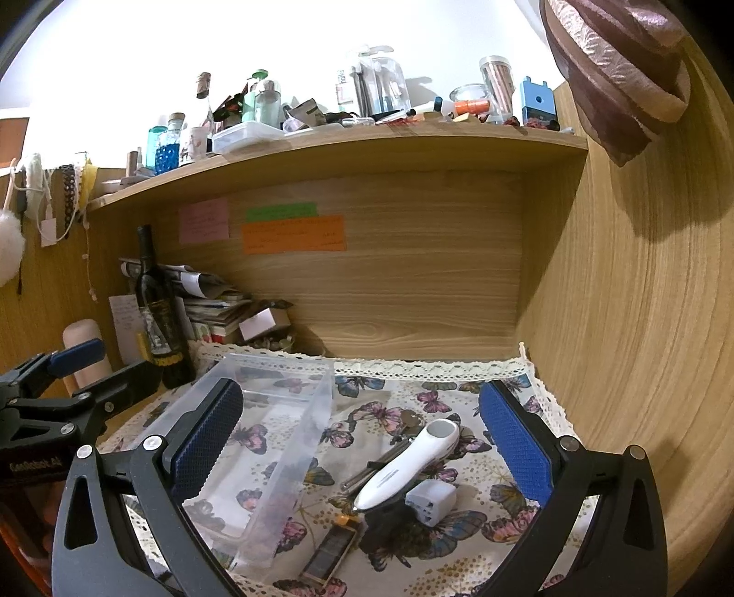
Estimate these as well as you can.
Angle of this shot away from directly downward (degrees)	74
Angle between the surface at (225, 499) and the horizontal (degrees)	0
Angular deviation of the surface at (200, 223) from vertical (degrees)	0
